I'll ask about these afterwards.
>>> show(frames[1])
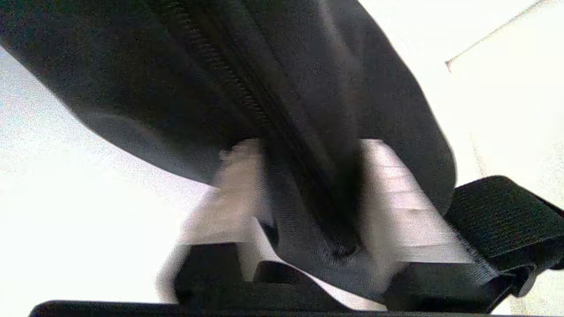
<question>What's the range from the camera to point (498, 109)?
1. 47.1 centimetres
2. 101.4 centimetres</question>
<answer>1. 47.1 centimetres</answer>
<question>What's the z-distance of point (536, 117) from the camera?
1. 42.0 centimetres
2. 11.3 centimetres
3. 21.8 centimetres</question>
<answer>1. 42.0 centimetres</answer>
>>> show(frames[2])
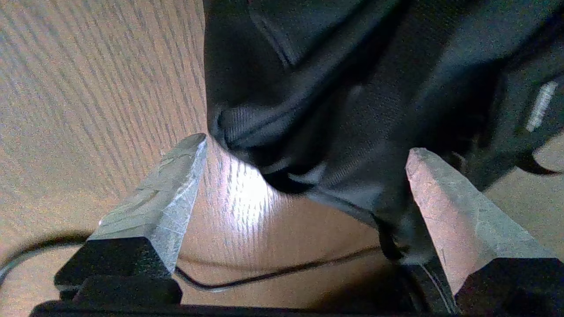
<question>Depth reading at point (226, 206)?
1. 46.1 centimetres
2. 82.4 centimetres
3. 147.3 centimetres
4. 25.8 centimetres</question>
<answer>4. 25.8 centimetres</answer>
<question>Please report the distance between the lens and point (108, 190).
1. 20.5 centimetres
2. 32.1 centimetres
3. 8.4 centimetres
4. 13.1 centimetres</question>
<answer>1. 20.5 centimetres</answer>
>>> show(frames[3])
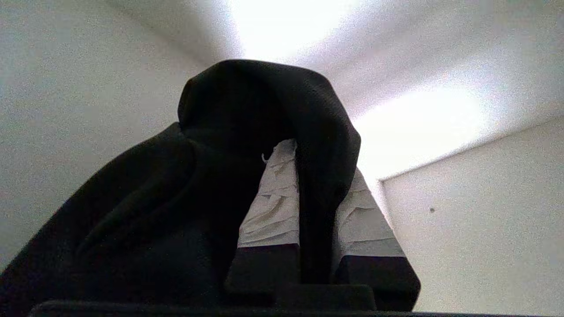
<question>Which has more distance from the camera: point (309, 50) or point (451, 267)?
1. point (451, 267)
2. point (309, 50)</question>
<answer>1. point (451, 267)</answer>
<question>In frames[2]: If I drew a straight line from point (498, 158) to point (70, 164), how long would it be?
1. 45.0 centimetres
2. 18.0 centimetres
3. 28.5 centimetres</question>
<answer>3. 28.5 centimetres</answer>
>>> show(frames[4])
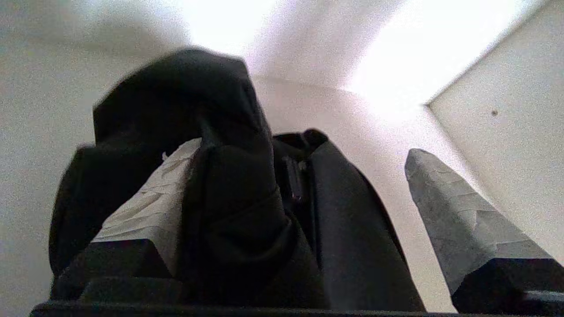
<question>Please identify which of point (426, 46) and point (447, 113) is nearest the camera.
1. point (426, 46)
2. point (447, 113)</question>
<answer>1. point (426, 46)</answer>
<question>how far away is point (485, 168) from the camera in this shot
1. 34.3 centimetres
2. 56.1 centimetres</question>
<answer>2. 56.1 centimetres</answer>
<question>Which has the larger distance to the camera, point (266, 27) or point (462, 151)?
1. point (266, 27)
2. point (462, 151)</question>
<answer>2. point (462, 151)</answer>
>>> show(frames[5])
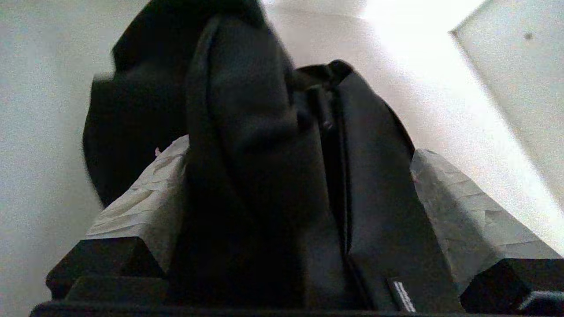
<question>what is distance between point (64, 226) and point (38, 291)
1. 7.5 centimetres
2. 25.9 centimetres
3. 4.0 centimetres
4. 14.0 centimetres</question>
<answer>3. 4.0 centimetres</answer>
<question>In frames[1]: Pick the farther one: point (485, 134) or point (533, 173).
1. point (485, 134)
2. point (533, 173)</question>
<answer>1. point (485, 134)</answer>
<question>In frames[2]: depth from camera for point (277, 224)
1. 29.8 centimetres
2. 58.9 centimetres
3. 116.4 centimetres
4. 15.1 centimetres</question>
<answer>1. 29.8 centimetres</answer>
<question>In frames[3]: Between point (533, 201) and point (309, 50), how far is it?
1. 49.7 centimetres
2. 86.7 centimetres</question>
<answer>1. 49.7 centimetres</answer>
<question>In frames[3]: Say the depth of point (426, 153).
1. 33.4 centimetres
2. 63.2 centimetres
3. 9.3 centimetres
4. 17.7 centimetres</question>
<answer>2. 63.2 centimetres</answer>
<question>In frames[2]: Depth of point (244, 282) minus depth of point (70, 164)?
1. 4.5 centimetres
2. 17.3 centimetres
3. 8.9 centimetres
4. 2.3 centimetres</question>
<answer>2. 17.3 centimetres</answer>
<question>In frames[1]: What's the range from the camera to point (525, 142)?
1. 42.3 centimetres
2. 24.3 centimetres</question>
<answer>1. 42.3 centimetres</answer>
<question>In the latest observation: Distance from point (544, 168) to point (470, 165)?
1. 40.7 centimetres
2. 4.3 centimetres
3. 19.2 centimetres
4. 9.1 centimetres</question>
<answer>3. 19.2 centimetres</answer>
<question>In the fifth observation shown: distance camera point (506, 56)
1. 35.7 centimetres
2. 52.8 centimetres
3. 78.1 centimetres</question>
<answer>2. 52.8 centimetres</answer>
